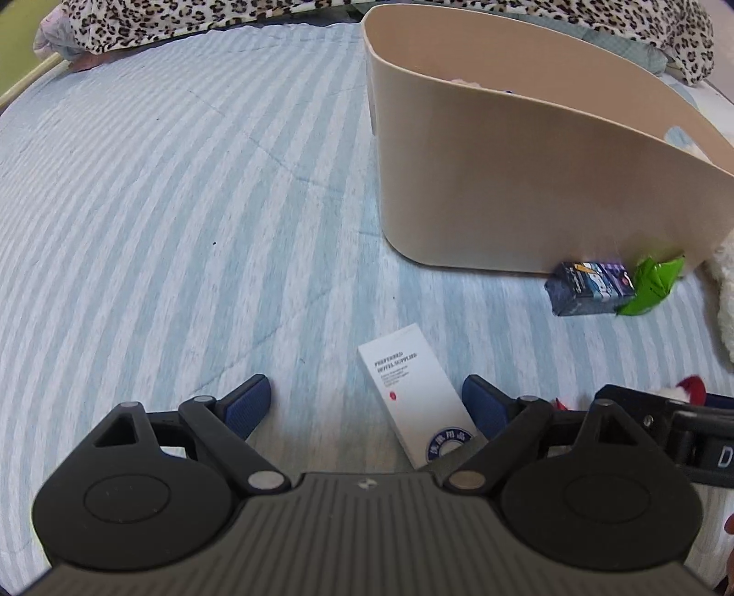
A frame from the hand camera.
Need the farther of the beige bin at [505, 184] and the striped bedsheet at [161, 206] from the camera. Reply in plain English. Out of the beige bin at [505, 184] and the striped bedsheet at [161, 206], the one further from the camera is the striped bedsheet.
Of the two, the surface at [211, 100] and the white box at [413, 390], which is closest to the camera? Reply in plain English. Comparing the surface at [211, 100] with the white box at [413, 390], the nearer to the camera is the white box at [413, 390].
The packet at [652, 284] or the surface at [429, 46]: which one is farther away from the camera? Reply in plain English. Between the packet at [652, 284] and the surface at [429, 46], the more distant from the lens is the surface at [429, 46].
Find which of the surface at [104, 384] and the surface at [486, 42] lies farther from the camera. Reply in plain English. Out of the surface at [104, 384] and the surface at [486, 42], the one further from the camera is the surface at [486, 42].
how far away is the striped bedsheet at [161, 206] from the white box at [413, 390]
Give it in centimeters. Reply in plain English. From the white box at [413, 390] to the striped bedsheet at [161, 206] it is 20.3 cm.
